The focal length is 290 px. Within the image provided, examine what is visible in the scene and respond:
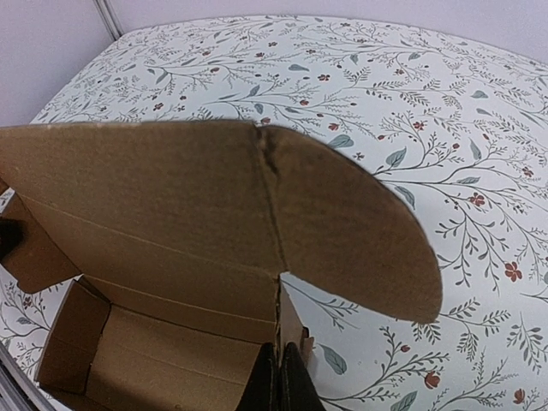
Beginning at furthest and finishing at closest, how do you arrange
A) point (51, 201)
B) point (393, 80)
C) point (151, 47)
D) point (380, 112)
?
1. point (151, 47)
2. point (393, 80)
3. point (380, 112)
4. point (51, 201)

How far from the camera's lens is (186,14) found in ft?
1.912

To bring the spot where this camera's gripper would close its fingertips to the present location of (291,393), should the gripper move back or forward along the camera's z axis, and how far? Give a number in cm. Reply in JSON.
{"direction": "back", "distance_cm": 2.8}

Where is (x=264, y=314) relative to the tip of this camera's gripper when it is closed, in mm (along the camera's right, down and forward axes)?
(-7, 3, 46)

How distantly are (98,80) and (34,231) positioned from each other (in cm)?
50.5

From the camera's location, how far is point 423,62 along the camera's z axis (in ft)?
1.178

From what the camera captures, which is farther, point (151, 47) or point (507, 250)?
point (151, 47)

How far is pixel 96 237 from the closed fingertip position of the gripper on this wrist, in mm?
100

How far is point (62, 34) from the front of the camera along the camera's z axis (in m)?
0.520

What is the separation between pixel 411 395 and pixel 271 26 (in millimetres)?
584

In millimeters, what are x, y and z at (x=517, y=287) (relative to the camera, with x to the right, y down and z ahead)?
(202, 70, 179)

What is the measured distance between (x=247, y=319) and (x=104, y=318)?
0.147 metres

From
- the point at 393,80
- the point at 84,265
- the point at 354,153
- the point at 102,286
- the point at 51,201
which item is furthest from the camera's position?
the point at 393,80

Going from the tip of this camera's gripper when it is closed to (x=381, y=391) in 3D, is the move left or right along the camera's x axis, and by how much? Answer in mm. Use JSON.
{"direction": "right", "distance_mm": 71}

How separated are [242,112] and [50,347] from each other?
313mm

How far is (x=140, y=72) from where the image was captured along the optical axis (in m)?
0.468

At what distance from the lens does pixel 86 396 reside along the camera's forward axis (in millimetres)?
172

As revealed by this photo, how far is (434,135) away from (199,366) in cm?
31.2

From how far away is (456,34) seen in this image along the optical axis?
0.409 metres

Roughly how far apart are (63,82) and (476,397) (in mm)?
930

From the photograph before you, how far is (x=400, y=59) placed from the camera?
1.211 feet

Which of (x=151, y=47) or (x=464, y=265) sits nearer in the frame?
(x=464, y=265)

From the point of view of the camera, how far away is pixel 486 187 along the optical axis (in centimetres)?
23.5

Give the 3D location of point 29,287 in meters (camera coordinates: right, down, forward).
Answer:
(-0.178, 0.061, 0.153)

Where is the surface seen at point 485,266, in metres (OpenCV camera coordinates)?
(0.174, 0.052, 0.195)

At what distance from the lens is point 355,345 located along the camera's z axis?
7.26 inches

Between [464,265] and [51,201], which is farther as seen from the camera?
[464,265]
